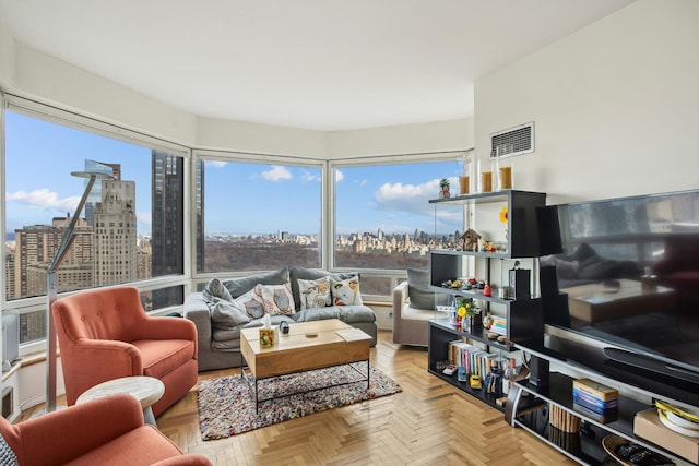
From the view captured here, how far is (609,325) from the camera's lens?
2.00 metres

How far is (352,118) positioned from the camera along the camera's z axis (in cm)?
425

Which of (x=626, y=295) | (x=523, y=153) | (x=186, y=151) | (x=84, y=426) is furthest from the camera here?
(x=186, y=151)

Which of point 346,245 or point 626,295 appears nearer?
point 626,295

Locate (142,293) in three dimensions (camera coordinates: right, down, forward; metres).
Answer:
(-2.23, 0.65, 3.74)

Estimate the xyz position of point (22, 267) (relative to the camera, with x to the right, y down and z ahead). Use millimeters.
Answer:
(-2600, 278, 2758)

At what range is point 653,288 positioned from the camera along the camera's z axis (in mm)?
1782

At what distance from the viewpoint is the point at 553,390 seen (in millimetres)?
2236

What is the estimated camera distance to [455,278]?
342 centimetres

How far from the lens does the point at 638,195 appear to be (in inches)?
73.2

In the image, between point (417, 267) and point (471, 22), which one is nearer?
point (471, 22)

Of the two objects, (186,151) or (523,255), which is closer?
(523,255)

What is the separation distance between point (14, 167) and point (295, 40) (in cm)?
240

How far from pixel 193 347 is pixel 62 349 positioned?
87 centimetres

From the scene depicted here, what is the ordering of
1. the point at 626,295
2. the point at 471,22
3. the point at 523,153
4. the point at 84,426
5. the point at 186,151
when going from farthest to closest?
the point at 186,151 → the point at 523,153 → the point at 471,22 → the point at 626,295 → the point at 84,426

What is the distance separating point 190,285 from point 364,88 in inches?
121

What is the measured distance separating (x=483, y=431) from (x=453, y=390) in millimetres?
596

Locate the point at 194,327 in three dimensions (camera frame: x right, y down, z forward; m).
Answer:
(-1.33, 0.82, 2.99)

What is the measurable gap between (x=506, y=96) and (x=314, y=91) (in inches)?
68.9

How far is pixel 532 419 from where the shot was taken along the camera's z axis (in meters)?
2.38

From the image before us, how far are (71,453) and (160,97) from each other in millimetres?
3235

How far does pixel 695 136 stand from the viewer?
183 cm

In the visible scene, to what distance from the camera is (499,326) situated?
2766 millimetres
